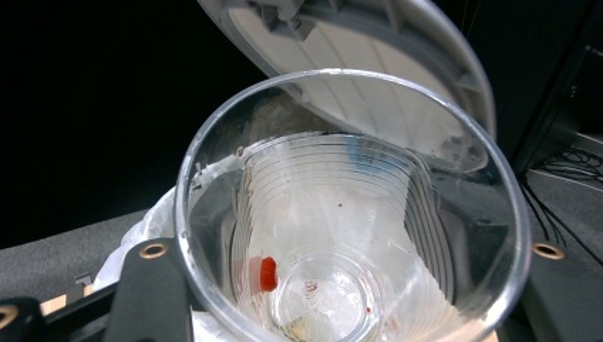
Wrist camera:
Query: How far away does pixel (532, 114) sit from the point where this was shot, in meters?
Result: 1.324 m
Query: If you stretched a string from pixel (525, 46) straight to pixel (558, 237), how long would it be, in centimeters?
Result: 81.0 cm
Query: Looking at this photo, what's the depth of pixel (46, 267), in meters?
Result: 1.205 m
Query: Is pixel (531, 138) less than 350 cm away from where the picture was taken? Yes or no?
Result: yes
